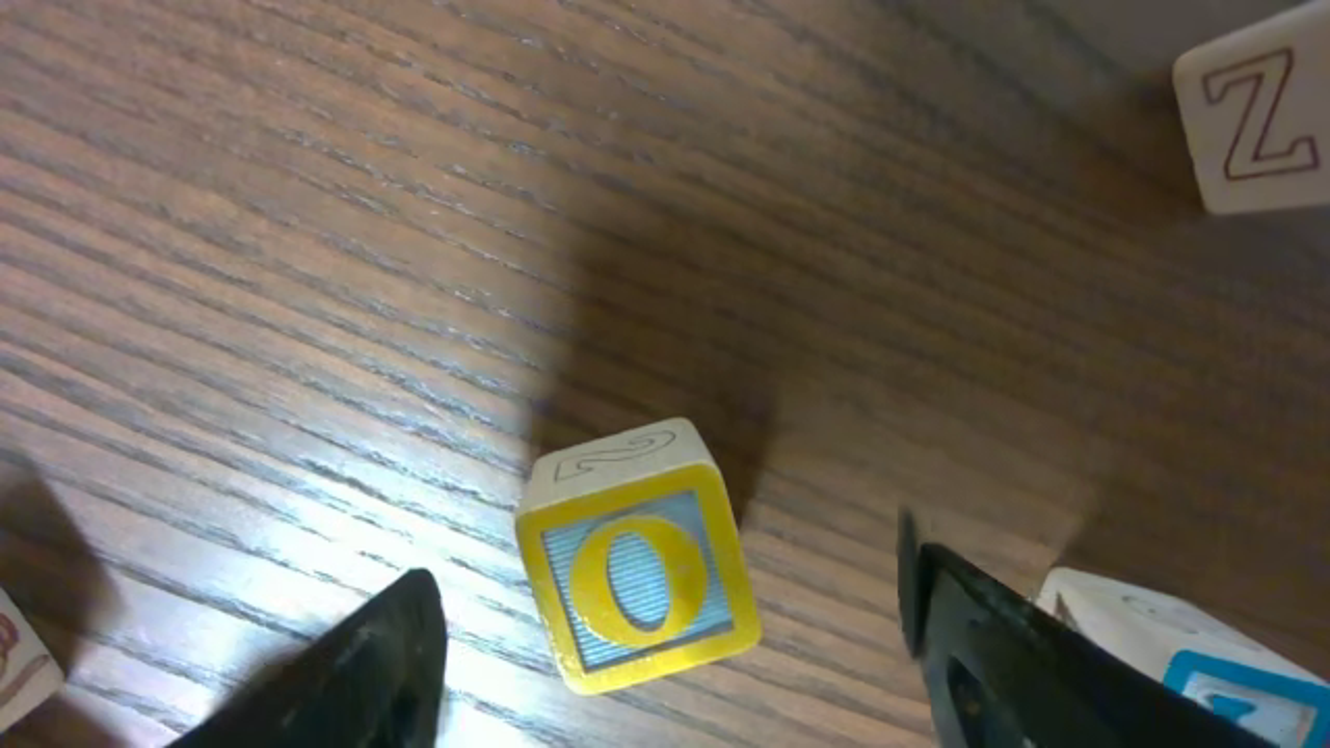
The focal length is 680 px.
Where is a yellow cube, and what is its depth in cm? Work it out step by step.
Location: (626, 516)
Endpoints: (533, 586), (734, 527)
Span in pixels = √((734 − 533)² + (586 − 527)²) = 209 px
Physical span ≈ 2.9 cm
Depth = focal length × physical span / span in pixels = 680 × 2.9 / 209 = 9.4 cm
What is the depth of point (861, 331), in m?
0.122
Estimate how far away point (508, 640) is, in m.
0.126
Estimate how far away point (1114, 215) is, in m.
0.123
